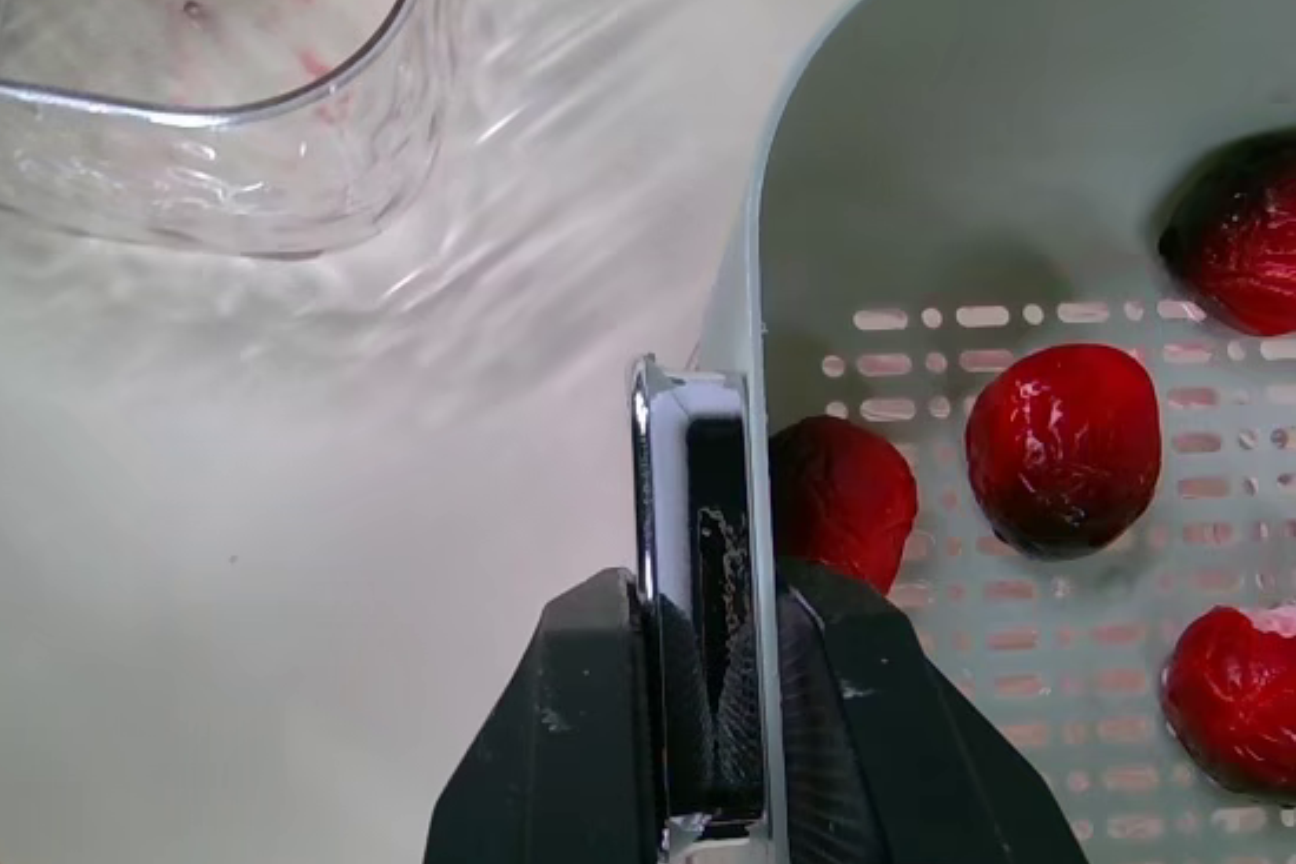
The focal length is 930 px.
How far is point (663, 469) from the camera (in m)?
0.09
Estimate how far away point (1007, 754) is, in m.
0.07
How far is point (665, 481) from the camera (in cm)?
8.5
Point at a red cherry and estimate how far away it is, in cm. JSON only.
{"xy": [1066, 429], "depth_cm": 13.6}
